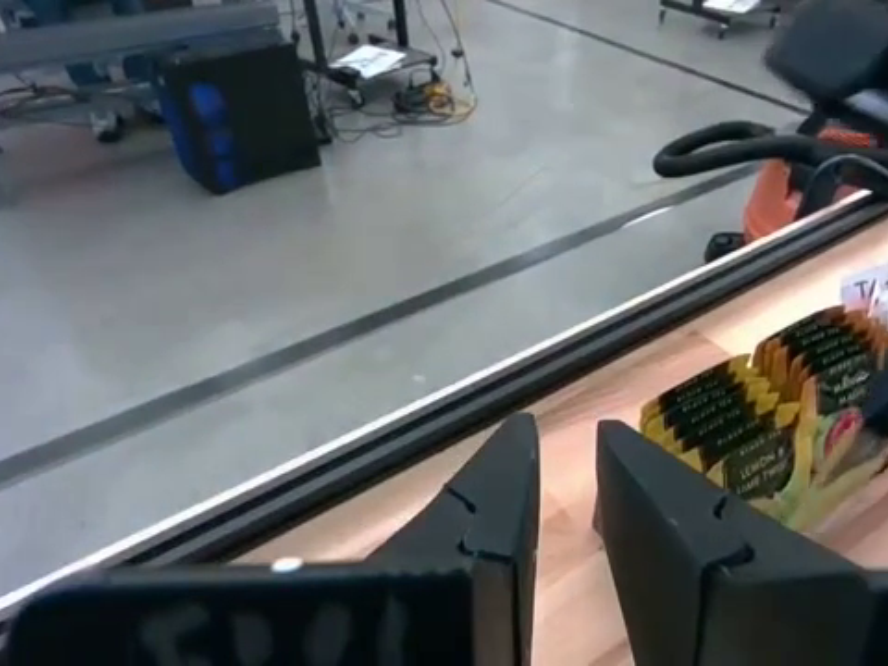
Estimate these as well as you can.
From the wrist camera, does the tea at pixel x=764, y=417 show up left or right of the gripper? right
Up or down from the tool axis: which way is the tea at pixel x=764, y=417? down
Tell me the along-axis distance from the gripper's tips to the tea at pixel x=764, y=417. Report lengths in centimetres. 13.2 cm
